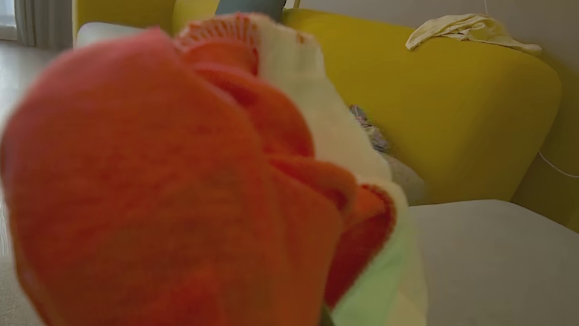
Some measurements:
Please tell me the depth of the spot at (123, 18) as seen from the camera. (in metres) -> 2.34
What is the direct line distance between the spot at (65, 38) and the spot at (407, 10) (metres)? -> 2.77
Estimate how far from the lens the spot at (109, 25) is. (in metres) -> 2.10
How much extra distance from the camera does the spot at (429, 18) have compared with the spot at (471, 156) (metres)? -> 0.36
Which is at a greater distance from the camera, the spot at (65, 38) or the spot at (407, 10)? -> spot at (65, 38)
